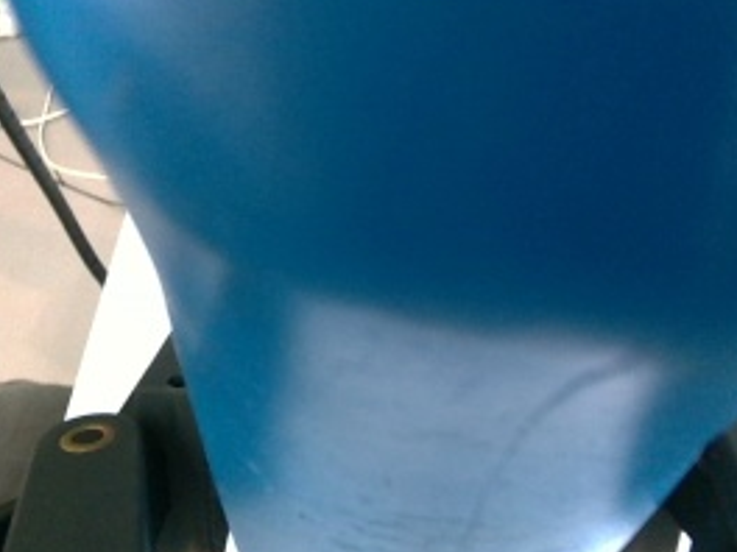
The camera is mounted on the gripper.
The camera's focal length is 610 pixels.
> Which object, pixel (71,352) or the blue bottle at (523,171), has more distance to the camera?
pixel (71,352)
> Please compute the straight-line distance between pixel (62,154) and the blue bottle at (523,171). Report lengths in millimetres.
approx. 1602 mm
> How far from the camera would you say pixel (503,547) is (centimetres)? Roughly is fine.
approx. 7 cm
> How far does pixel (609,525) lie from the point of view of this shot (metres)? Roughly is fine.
approx. 0.07 m
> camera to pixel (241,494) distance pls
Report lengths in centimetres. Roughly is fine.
approx. 7 cm
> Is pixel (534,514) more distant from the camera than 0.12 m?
no
